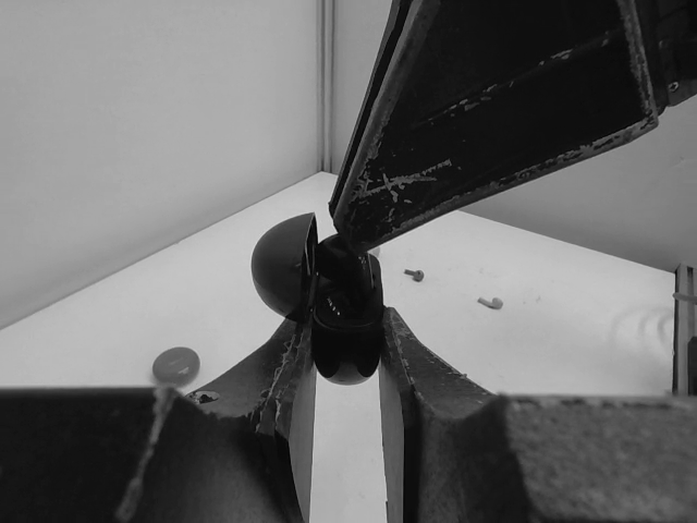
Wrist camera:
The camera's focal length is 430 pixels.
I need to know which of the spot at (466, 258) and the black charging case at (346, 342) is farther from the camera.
the spot at (466, 258)
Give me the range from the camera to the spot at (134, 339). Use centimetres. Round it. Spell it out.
fifty-two centimetres
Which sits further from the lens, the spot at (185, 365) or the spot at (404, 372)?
the spot at (185, 365)
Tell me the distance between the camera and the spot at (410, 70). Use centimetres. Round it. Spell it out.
ten centimetres
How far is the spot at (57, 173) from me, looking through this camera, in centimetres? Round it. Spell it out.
fifty-four centimetres
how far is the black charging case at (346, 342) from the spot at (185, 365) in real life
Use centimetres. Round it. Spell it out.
forty centimetres
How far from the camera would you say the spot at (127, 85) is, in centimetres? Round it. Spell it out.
fifty-eight centimetres
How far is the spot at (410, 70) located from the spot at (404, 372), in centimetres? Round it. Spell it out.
seven centimetres
